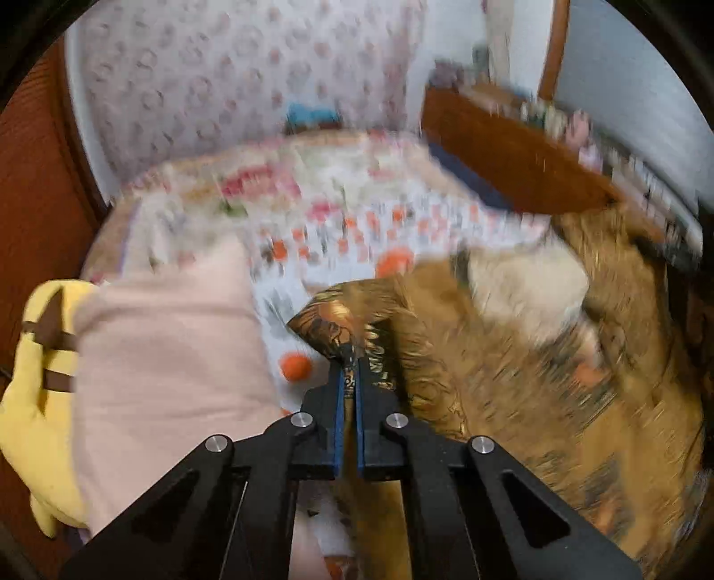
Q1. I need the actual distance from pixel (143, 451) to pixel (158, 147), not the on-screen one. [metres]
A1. about 1.95 metres

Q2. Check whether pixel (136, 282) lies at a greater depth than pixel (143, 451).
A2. yep

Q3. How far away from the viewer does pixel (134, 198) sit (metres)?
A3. about 0.71 metres

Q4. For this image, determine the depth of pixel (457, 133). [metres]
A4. about 1.50 metres

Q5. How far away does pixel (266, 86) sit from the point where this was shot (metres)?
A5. about 1.28 metres

